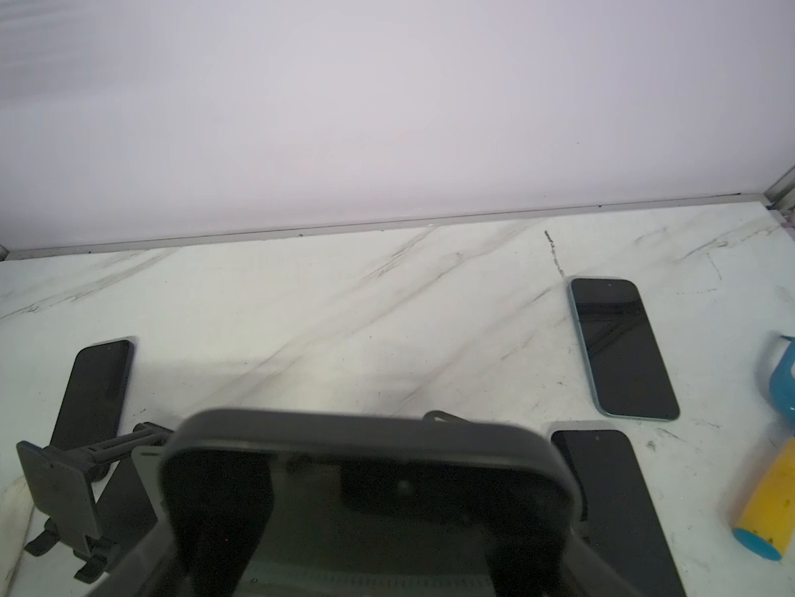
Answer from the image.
the black phone seen at x=630, y=382 distance from viewpoint: 13 inches.
the black phone seen at x=630, y=382 measured width: 3 inches.
distance from camera to the dark phone seen at x=90, y=411: 15 inches.
